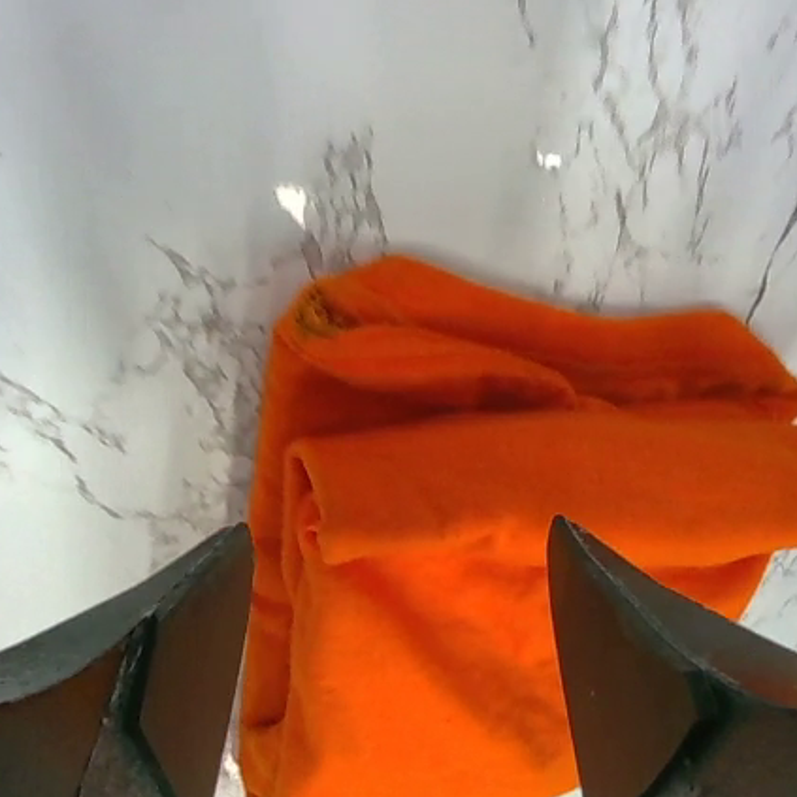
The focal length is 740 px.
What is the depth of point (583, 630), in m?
0.118
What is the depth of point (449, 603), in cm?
21.7
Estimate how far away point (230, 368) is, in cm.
18.9
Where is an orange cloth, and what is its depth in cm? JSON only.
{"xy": [441, 413], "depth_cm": 19.5}
